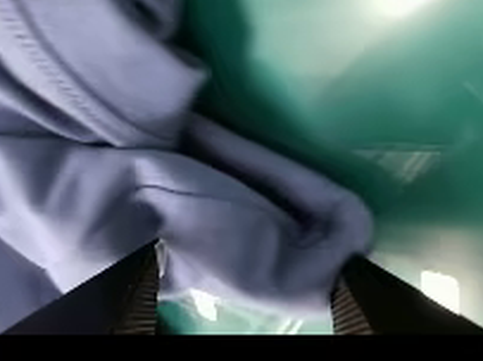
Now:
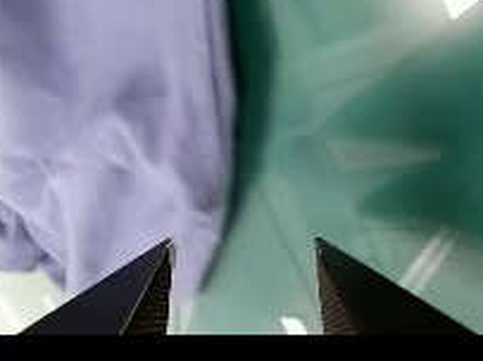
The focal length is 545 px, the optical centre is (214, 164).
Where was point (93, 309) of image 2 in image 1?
on the gripper
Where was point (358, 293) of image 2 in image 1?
on the gripper
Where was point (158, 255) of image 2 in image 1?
on the gripper
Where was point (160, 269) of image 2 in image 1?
on the gripper
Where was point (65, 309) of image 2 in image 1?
on the gripper
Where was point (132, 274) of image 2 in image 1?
on the gripper
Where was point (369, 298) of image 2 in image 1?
on the gripper
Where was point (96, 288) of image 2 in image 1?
on the gripper
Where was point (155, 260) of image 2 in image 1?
on the gripper
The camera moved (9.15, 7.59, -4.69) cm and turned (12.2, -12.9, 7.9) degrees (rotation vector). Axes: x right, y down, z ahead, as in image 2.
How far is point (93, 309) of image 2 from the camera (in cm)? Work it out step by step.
Match in image 1: it moves with the camera, so can't triangulate
Depth ≈ 13.9 cm
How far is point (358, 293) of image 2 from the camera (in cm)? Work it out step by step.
Match in image 1: it moves with the camera, so can't triangulate
Depth ≈ 14.8 cm
